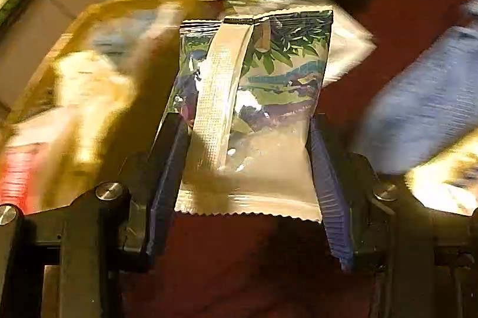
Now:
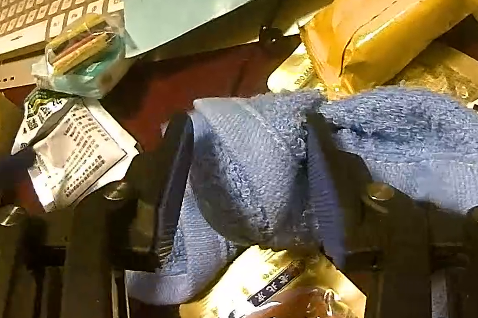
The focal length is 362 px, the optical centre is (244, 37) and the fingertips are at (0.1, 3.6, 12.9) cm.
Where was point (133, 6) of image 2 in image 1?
out of view
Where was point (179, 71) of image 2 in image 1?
out of view
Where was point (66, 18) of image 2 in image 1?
out of view
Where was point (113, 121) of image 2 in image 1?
[346, 15]
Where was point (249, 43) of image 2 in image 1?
out of view
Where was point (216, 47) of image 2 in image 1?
out of view
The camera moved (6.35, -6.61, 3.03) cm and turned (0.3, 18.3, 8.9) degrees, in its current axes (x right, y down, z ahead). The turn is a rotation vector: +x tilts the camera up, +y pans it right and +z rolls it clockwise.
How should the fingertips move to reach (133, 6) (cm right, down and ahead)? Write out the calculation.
Same point in image 1: out of view, so can't triangulate
Estimated depth ≈ 22.3 cm
Right of the camera ≈ -7.0 cm
Down from the camera ≈ -2.0 cm
Offset = (right, down, depth) - fingertips = (-7.0, -2.0, 22.3) - (0.1, 3.6, 12.9) = (-7.1, -5.6, 9.4) cm
Between the fingers? no
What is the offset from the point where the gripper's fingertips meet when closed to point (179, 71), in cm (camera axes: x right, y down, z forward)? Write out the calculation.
Same point in image 1: out of view, so can't triangulate
Estimated depth ≈ 21.7 cm
Right of the camera = (x - centre x) × depth / focal length = (179 - 244) × 21.7 / 362 = -3.9 cm
Down from the camera = (y - centre y) × depth / focal length = (71 - 37) × 21.7 / 362 = 2.0 cm
Offset = (right, down, depth) - fingertips = (-3.9, 2.0, 21.7) - (0.1, 3.6, 12.9) = (-4.0, -1.6, 8.8) cm
Between the fingers? no
